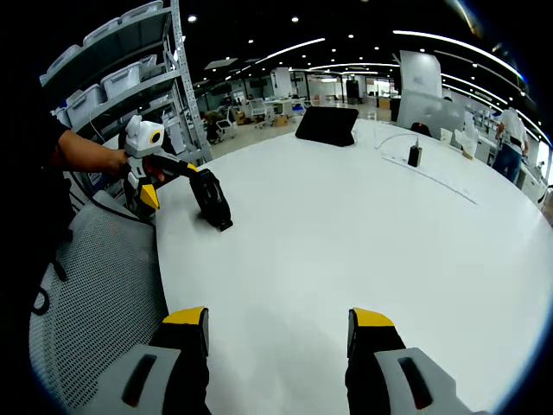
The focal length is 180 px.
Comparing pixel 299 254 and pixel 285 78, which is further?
pixel 285 78

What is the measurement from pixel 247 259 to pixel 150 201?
19.4 centimetres

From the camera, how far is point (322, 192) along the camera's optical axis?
334 millimetres

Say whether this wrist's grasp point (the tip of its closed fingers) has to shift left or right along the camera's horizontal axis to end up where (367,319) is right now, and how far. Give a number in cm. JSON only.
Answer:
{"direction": "right", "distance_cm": 4.4}

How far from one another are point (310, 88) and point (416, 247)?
5.930 meters

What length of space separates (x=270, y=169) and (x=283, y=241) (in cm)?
24.5

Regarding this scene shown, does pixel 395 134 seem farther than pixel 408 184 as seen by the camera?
Yes

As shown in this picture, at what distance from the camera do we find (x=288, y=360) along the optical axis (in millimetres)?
136

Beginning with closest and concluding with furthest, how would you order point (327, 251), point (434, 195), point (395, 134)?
point (327, 251) → point (434, 195) → point (395, 134)

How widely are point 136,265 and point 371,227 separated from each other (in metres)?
0.375

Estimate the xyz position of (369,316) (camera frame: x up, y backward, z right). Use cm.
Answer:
(-5.3, -8.2, 5.0)

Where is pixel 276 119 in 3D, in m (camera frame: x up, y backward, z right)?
(2.282, -3.775, -0.029)

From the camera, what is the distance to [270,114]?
3868 millimetres

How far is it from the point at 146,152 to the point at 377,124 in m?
0.953

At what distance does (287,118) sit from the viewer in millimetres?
3906

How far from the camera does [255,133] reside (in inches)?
139.12

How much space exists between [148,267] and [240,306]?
191mm

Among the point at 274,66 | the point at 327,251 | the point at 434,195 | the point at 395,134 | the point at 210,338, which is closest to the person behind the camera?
the point at 210,338

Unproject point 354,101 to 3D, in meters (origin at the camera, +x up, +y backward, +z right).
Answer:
(3.563, -4.374, 2.319)

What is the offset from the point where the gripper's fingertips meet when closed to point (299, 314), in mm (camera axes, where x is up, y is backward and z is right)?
(-37, -47, 18)

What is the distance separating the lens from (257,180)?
0.407 meters

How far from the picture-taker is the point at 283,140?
62.2 centimetres

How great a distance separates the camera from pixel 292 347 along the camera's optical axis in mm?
146

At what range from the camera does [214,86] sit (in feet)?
14.158

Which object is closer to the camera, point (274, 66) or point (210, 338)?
point (210, 338)

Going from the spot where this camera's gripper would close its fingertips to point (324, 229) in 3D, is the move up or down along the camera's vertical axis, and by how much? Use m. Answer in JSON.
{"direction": "up", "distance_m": 0.047}

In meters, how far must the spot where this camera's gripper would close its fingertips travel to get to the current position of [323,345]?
0.073
